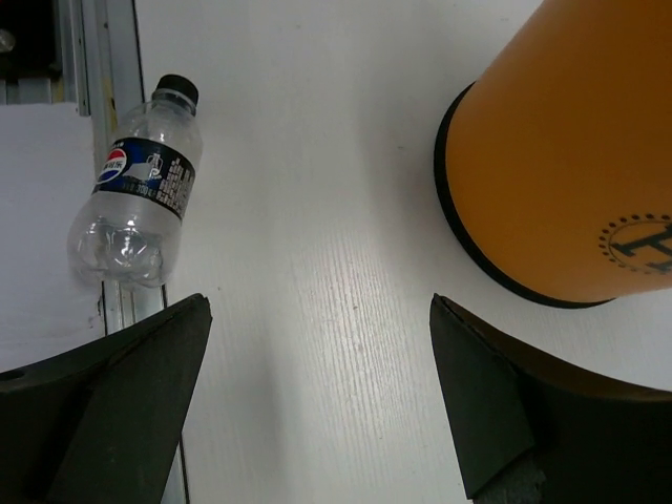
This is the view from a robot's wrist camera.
jaw tips to the tall orange bin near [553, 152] forward along the approach axis = 0.109 m.
TCP advance needed to reach the small bottle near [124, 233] = 0.082 m.
